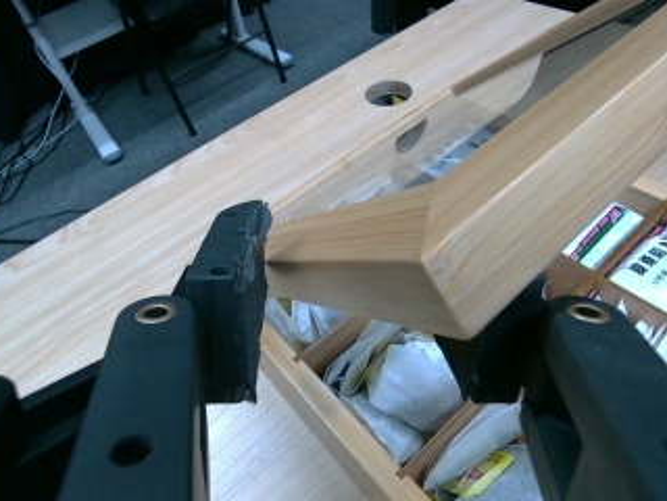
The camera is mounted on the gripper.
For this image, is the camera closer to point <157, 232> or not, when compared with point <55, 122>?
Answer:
Yes.
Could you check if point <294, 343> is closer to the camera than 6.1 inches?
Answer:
No.
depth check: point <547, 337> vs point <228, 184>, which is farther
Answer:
point <228, 184>
